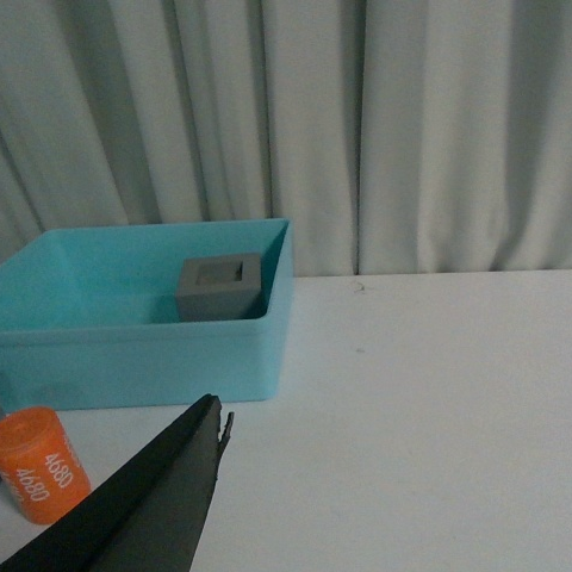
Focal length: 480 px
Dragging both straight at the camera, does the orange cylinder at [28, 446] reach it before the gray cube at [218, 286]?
yes

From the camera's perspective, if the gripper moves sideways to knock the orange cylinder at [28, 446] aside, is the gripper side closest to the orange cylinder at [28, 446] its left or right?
left

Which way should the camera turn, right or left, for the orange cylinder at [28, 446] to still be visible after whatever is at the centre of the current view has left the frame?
left

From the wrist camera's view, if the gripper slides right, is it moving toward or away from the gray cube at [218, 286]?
away from

